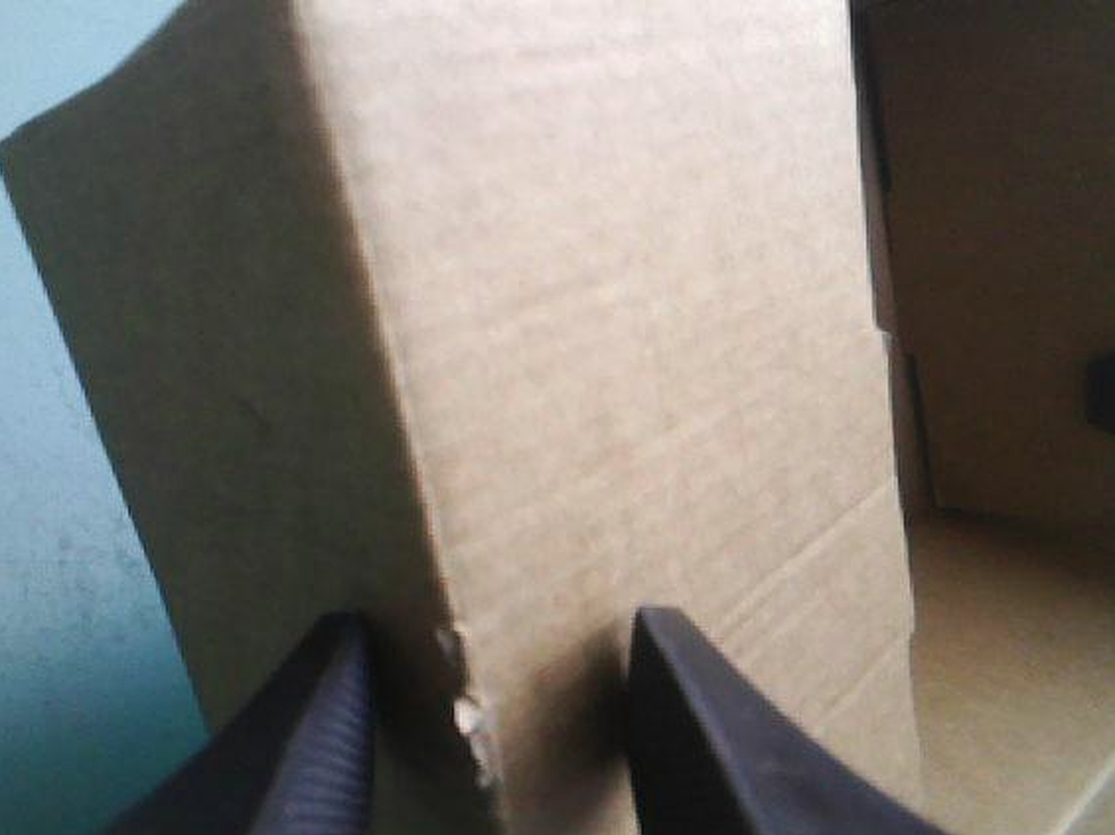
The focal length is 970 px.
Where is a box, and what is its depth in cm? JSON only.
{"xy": [466, 306], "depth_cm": 10.5}
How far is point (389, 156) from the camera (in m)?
0.10
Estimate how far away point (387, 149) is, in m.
0.10
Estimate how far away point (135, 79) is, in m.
0.12
